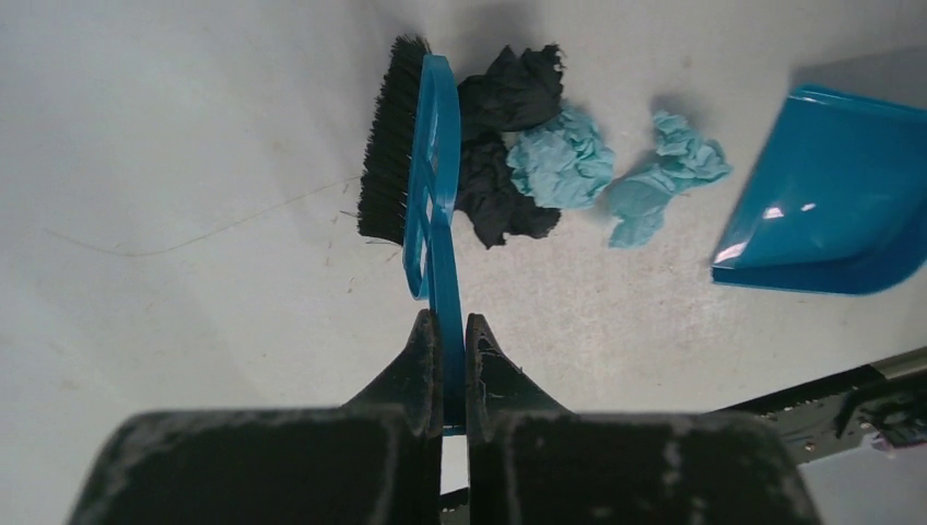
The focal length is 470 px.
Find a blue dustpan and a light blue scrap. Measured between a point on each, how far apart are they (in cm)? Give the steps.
Blue dustpan: pixel (825, 234), depth ≈ 31.7 cm
Light blue scrap: pixel (561, 159), depth ≈ 22.4 cm
Offset in the image plane ≈ 20.2 cm
Depth offset = 31.7 - 22.4 = 9.3 cm
Straight-line distance = √(offset in the image plane² + depth offset²) = √(20.2² + 9.3²) = 22.2 cm
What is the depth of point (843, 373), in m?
0.449
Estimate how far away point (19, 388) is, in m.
0.269
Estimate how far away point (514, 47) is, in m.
0.210
